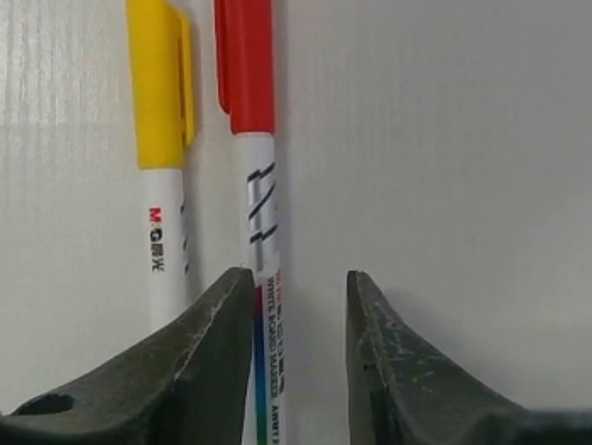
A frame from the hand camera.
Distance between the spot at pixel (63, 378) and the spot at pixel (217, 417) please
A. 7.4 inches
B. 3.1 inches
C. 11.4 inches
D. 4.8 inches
B
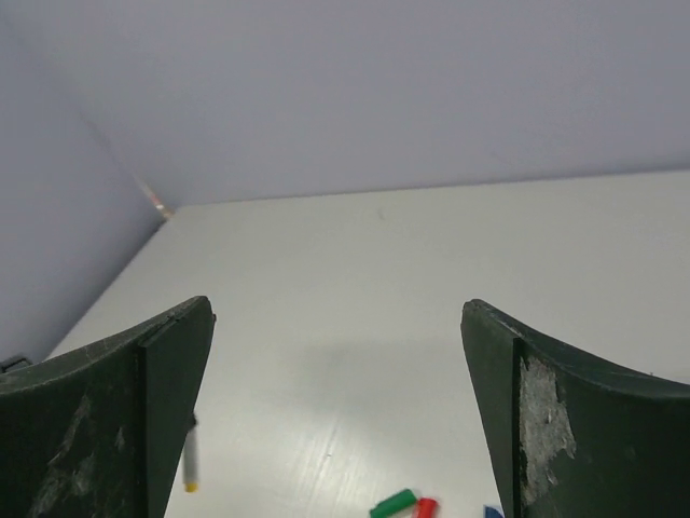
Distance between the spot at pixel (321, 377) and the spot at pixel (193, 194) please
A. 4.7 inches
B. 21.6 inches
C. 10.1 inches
B
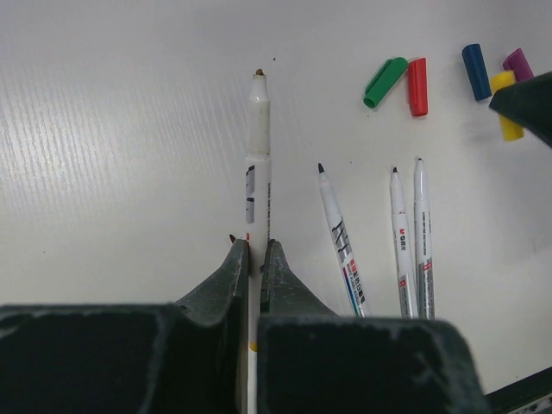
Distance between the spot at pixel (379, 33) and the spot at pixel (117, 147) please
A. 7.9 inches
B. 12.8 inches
A
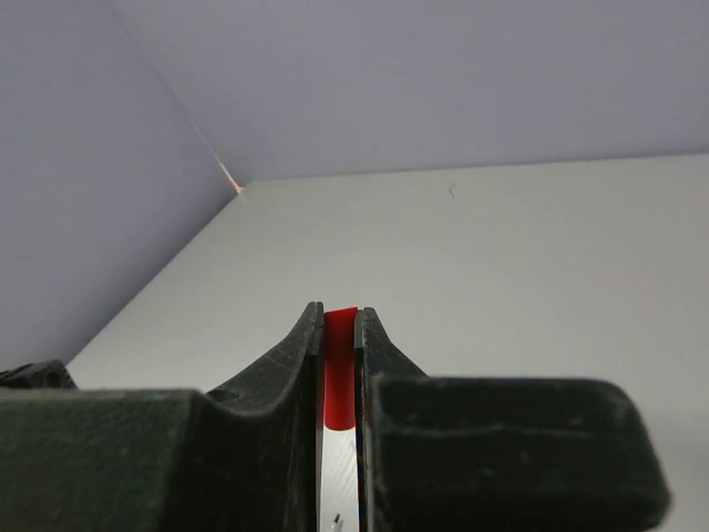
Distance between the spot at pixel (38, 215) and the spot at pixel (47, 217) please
0.5 inches.
